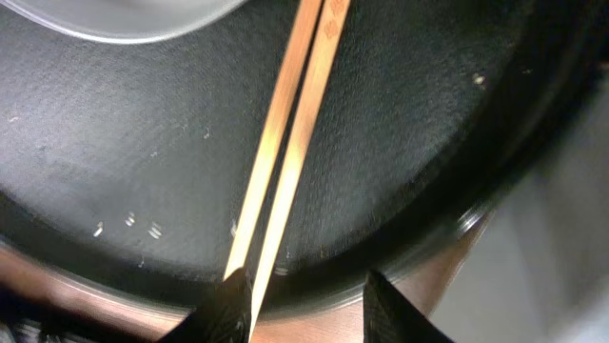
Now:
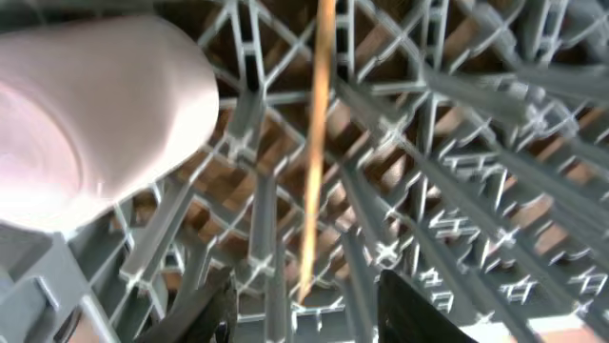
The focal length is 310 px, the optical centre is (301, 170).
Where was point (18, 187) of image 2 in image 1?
out of view
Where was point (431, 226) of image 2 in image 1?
out of view
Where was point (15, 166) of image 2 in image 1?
out of view
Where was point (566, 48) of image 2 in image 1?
out of view
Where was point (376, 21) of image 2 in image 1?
out of view
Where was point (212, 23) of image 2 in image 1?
out of view
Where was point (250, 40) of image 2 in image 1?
out of view
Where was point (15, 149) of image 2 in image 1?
out of view
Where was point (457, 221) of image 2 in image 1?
out of view
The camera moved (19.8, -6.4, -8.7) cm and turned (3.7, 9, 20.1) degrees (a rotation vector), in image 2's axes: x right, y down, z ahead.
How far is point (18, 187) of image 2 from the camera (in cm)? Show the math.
Same point in image 1: out of view, so can't triangulate
Depth by eye ≈ 9.0 cm
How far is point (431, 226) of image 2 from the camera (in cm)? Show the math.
Same point in image 1: out of view, so can't triangulate
Depth by eye ≈ 22.1 cm
